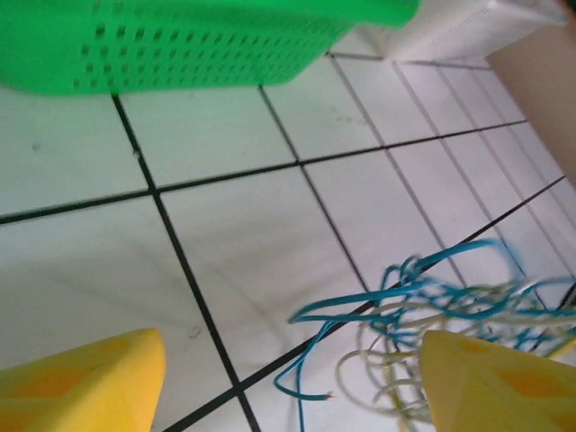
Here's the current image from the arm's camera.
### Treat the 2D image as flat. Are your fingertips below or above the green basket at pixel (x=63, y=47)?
Below

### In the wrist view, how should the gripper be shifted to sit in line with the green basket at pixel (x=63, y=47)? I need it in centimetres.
Left by 8.5 centimetres, then up by 7.1 centimetres

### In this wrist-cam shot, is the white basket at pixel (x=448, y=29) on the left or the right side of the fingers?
Right

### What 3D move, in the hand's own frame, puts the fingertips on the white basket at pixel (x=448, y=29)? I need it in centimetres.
Right by 14.4 centimetres, then up by 8.3 centimetres, then forward by 29.4 centimetres

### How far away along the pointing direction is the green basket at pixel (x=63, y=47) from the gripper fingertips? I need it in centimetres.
7.7 centimetres

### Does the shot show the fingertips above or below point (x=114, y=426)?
Above

